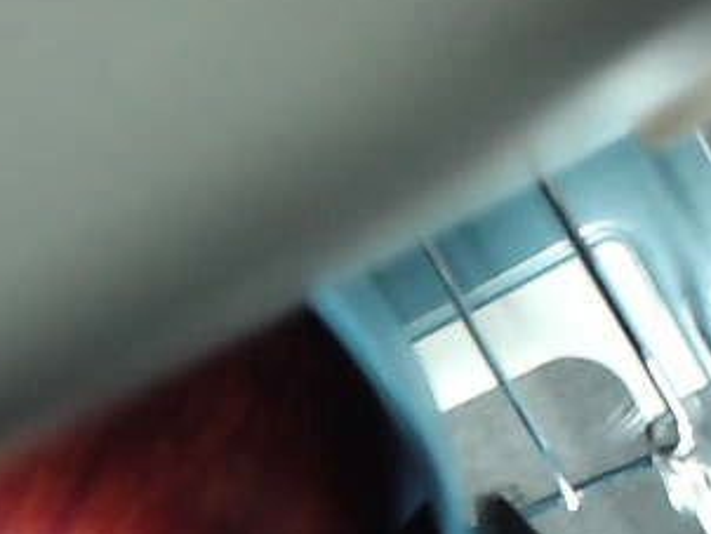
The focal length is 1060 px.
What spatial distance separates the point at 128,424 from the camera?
0.112 metres

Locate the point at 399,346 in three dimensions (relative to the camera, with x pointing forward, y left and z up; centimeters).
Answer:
(12.6, -0.5, -1.0)

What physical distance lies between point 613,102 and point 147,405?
0.215ft

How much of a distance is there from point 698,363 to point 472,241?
4.8 cm

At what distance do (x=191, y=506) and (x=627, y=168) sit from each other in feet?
0.358

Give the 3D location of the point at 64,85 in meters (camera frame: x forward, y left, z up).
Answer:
(0.071, 0.018, 0.012)

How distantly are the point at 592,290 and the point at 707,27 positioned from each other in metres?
0.140

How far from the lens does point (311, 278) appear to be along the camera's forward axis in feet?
0.268

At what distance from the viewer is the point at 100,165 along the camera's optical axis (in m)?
0.073

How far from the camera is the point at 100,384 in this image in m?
0.089

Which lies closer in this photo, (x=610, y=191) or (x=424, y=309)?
(x=610, y=191)

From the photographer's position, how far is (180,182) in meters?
0.072

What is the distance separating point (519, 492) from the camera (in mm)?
248

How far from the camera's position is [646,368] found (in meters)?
0.196

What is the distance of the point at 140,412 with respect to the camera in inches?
4.43

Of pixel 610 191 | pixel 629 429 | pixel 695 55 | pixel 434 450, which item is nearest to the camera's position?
pixel 695 55

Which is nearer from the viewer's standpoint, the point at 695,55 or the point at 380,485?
the point at 695,55

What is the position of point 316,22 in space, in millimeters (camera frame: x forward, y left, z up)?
(65, 2, 15)

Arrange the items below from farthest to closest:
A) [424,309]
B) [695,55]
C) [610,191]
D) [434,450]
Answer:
[424,309]
[610,191]
[434,450]
[695,55]

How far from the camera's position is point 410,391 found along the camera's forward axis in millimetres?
112

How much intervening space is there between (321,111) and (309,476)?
6.0 centimetres

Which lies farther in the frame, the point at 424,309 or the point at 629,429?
the point at 629,429
